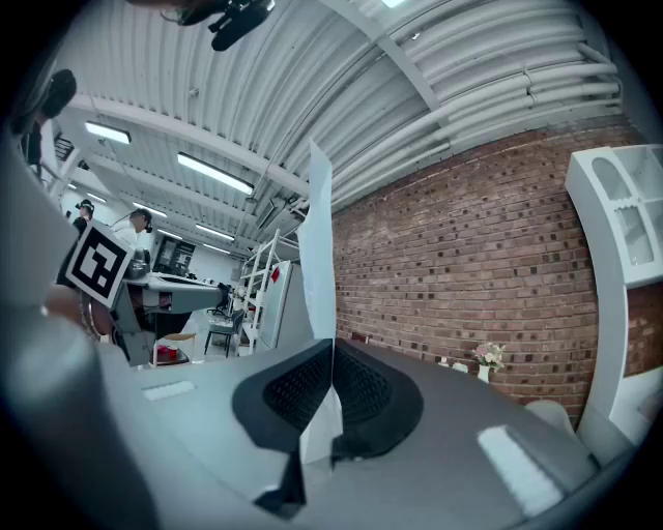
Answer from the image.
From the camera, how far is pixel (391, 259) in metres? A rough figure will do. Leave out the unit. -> 1.3
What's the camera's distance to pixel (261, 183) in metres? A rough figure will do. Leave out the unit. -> 2.4
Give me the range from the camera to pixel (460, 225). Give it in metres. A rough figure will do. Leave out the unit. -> 0.9
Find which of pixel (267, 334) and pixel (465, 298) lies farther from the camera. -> pixel (267, 334)
